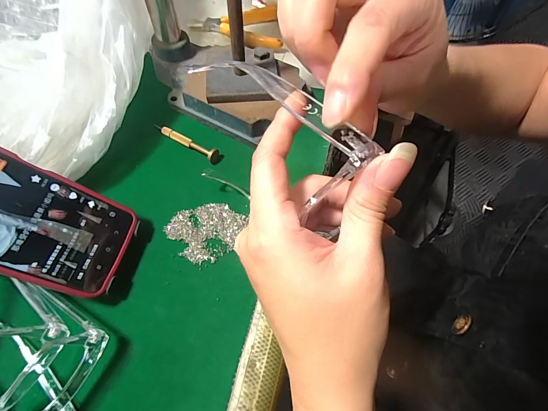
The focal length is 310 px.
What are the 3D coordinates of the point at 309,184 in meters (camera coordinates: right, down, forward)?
(0.020, -0.011, 0.166)

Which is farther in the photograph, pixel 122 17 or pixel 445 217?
pixel 445 217

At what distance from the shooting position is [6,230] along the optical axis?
0.217 meters

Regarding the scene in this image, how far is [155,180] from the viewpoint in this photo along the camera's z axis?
31.8 centimetres

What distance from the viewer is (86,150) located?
0.282 meters

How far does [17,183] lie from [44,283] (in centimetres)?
7.8

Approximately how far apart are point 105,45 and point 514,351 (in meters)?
0.389

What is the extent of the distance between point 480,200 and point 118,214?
0.818 metres

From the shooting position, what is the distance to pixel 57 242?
9.27 inches

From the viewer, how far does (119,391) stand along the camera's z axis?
0.751 feet

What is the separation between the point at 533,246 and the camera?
7.34 inches

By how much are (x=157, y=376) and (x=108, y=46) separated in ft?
0.976

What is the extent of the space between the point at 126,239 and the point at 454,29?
0.782 m

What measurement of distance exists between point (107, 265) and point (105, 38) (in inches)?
8.42

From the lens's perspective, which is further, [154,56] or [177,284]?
[154,56]

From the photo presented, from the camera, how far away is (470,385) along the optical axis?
0.169 metres

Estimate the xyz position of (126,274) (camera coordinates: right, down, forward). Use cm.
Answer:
(-13.1, 6.1, 27.2)

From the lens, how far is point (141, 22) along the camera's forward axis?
0.335m

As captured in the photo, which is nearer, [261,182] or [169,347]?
[261,182]

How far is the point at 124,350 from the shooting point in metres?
0.244

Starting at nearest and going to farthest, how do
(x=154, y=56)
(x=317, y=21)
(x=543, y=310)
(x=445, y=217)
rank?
(x=317, y=21), (x=543, y=310), (x=154, y=56), (x=445, y=217)

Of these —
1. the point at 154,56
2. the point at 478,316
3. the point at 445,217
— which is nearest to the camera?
the point at 478,316

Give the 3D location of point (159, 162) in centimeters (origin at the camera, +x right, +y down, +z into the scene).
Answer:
(-12.3, -4.6, 32.8)
